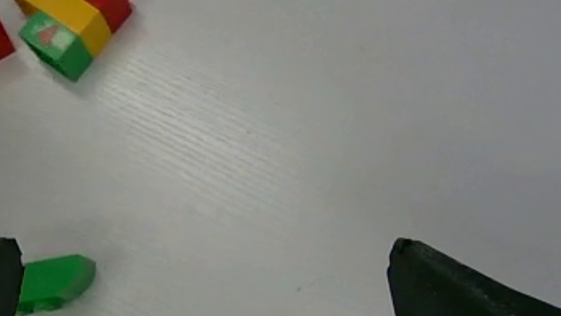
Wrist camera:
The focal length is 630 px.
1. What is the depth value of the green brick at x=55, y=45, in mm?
Around 351 millimetres.
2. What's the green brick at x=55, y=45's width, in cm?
My estimate is 2.2 centimetres.
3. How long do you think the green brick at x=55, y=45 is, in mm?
It's 42 millimetres long.
